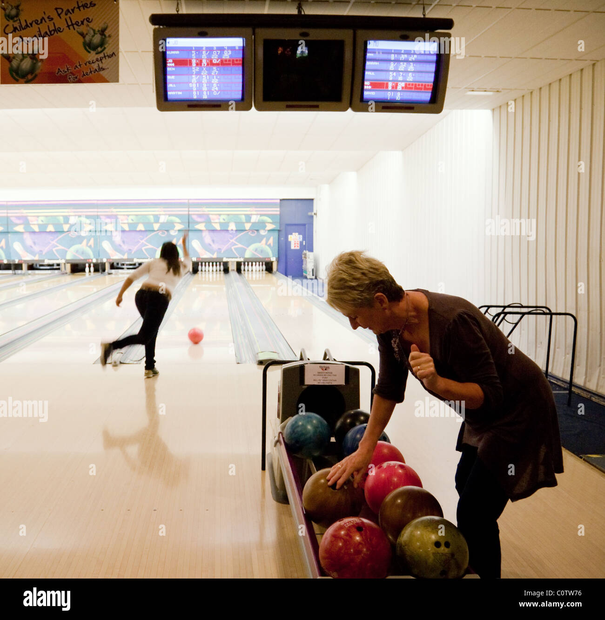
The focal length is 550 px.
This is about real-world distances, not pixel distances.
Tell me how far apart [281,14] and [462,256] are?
381cm

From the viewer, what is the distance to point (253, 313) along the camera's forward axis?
27.6 ft

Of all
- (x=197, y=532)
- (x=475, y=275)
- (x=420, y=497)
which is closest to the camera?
(x=420, y=497)

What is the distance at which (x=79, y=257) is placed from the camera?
15.4 m

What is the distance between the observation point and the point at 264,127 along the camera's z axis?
6469 millimetres

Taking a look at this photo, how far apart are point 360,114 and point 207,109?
309 cm

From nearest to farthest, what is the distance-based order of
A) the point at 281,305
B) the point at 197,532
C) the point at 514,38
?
the point at 197,532 < the point at 514,38 < the point at 281,305

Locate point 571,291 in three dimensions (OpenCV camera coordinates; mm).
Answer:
(2112, -146, 4316)

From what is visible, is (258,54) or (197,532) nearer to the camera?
(197,532)

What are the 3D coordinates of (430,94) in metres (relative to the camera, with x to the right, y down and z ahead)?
(0.74, -1.26, 3.21)

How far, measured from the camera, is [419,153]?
735cm

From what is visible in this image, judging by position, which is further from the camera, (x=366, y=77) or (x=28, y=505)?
(x=366, y=77)

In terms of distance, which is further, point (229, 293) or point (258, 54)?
point (229, 293)

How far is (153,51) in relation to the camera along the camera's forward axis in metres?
3.05

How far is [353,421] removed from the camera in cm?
241

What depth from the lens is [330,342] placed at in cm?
622

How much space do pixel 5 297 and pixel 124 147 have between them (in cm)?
420

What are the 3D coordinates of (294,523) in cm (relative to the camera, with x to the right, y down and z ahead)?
(-3, 87, 224)

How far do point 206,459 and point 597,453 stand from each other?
210 centimetres

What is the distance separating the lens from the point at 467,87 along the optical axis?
185 inches

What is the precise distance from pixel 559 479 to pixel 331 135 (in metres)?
5.24

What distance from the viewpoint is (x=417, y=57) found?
3.09 meters

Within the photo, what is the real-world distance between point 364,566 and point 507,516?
114 centimetres
